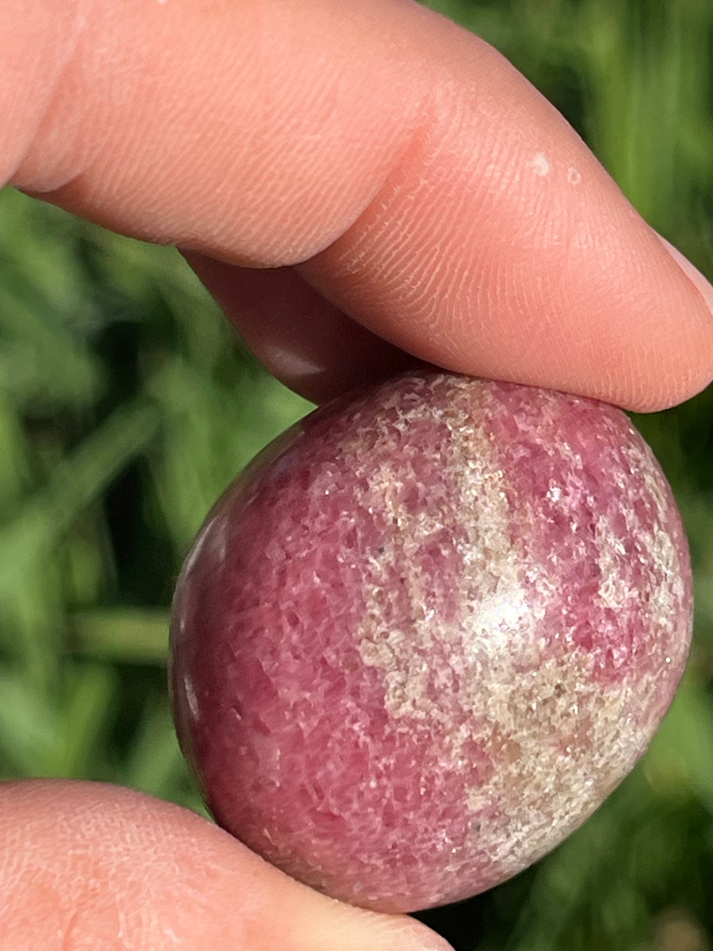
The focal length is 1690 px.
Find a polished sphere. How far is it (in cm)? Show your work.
Pixel: (430, 634)
Edge pixels: (247, 844), (623, 414)
Span in the image = √((623 − 247)² + (844 − 414)²) = 571 px
Actual span ≈ 3.5 cm
Distance = focal length × actual span ÷ span in the image = 1690 × 3.5 ÷ 571 = 10.4 cm
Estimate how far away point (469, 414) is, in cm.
10.7
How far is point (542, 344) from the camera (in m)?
0.111
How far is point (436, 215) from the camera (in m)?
0.110
